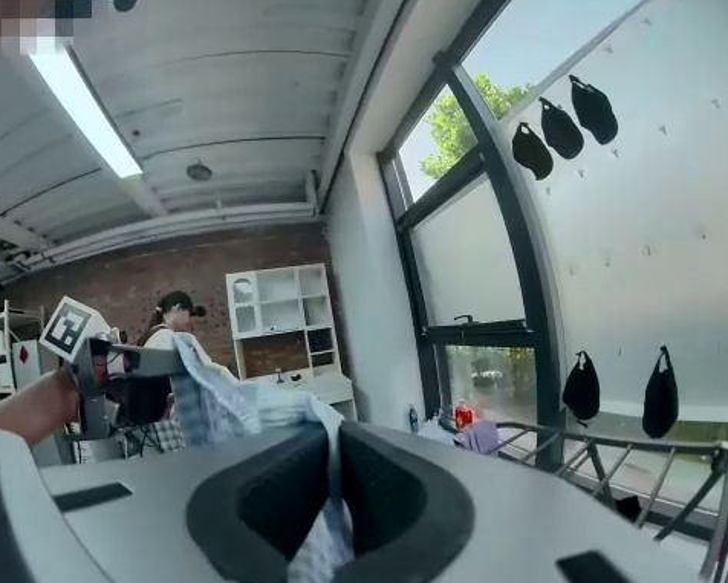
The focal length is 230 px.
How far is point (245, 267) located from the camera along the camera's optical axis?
2.310m

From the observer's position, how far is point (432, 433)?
137.1 centimetres

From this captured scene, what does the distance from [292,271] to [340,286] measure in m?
0.519

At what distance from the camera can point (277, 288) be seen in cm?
216.8

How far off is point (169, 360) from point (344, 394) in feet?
6.031

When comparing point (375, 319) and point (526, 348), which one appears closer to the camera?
point (526, 348)

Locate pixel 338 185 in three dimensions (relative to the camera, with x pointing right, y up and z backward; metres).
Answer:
(-0.223, 0.992, -2.073)

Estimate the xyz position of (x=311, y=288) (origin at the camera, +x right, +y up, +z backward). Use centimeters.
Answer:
(-53.1, 3.5, -229.0)

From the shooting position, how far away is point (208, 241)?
221.3 cm

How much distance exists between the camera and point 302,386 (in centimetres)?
196.6

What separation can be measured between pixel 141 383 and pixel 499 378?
54.49 inches

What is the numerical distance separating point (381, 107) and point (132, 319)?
302.1cm

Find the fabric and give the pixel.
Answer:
(309, 569)

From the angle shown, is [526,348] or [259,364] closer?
[526,348]

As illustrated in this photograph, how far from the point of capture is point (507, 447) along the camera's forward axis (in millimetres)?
980

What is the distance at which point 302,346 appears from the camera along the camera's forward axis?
2268mm

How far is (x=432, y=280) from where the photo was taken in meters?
1.515

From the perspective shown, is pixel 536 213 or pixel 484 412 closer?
pixel 536 213
